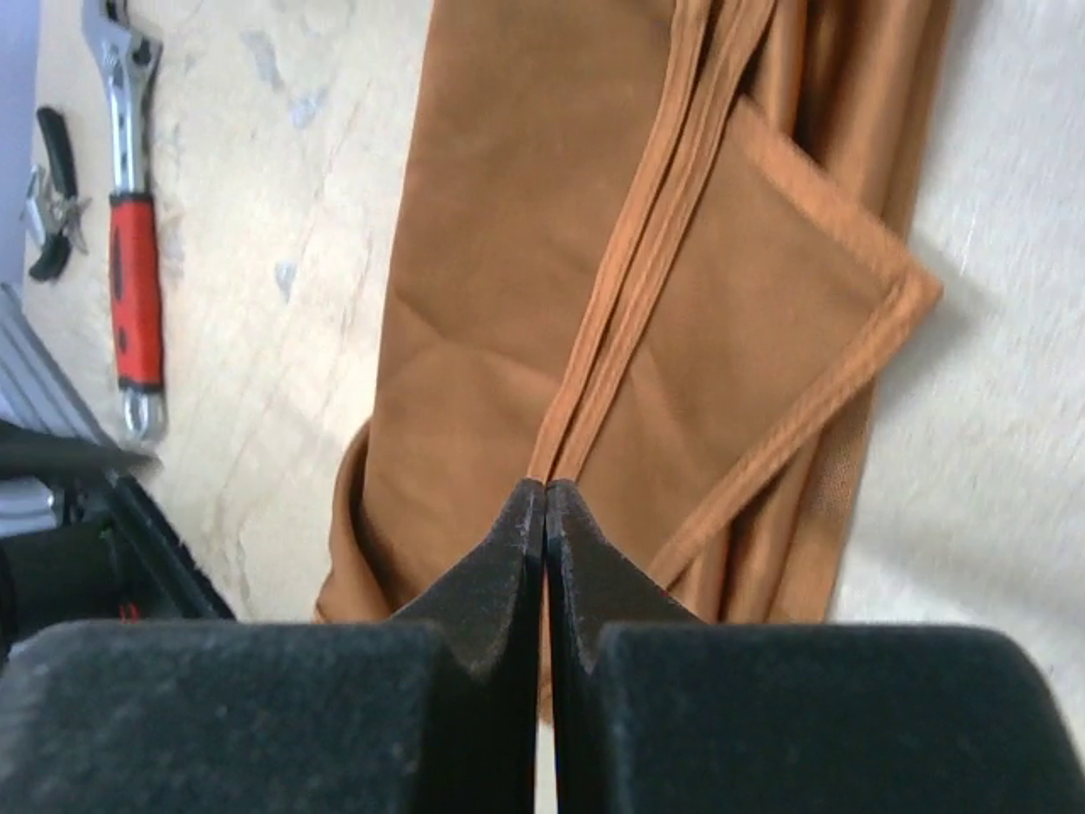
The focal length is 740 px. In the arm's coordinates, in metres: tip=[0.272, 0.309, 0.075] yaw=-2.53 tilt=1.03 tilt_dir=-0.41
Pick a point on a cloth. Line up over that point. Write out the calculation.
Cloth: at (662, 287)
Going straight down, the gripper lands at: (686, 466)
Gap right in the image ≈ -0.009 m
Gap up in the image ≈ 0.047 m
Image right, in the arm's axes = (cos(yaw), sin(yaw)) = (cos(-2.53), sin(-2.53)) = (-0.819, -0.574)
Image up, in the arm's axes = (-sin(yaw), cos(yaw)) = (0.574, -0.819)
Move = gap right × image right + gap up × image up = -0.009 × (-0.819, -0.574) + 0.047 × (0.574, -0.819) = (0.034, -0.033) m
Target = tip + move = (0.272, 0.309) + (0.034, -0.033) = (0.306, 0.276) m
Length of the move = √(0.034² + (-0.033)²) = 0.047 m
Lined up already (within 0.02 m)? 0.047 ≥ 0.02, so no
